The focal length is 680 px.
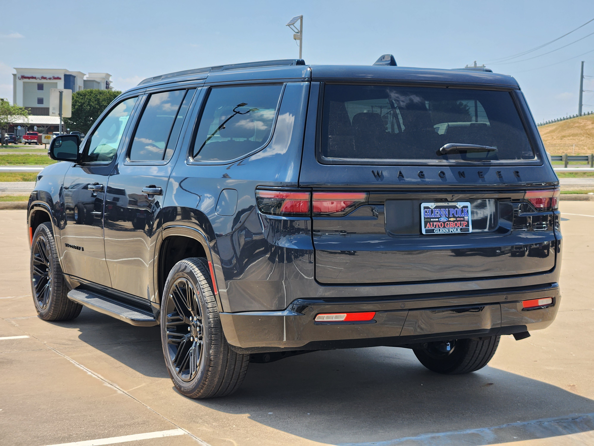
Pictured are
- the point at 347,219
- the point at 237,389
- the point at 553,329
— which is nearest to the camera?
the point at 347,219

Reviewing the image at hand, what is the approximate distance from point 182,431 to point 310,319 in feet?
3.01

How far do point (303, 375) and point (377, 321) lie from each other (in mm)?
1408

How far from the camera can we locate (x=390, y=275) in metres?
3.44

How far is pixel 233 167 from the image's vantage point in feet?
12.3

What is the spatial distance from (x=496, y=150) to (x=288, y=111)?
120 centimetres

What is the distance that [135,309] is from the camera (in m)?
4.75

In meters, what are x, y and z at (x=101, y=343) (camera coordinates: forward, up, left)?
(5.41, -0.96, 1.56)

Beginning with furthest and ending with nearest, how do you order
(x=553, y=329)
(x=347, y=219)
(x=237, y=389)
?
(x=553, y=329) → (x=237, y=389) → (x=347, y=219)

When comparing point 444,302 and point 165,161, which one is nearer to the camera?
point 444,302

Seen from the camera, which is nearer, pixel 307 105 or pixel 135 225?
pixel 307 105

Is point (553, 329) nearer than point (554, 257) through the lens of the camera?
No

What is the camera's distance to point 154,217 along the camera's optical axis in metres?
4.26

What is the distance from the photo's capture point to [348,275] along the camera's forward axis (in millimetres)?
3373

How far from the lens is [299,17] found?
59.4 feet

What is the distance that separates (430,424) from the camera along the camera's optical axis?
3.73 meters

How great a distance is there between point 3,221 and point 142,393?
1051 centimetres

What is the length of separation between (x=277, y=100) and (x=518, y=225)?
4.91ft

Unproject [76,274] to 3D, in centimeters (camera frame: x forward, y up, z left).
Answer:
(553, -42, 180)

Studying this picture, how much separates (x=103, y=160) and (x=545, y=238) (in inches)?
130

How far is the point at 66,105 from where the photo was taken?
698 inches

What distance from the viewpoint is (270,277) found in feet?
11.2

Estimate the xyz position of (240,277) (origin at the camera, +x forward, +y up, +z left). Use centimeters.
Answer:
(352, -28, 29)
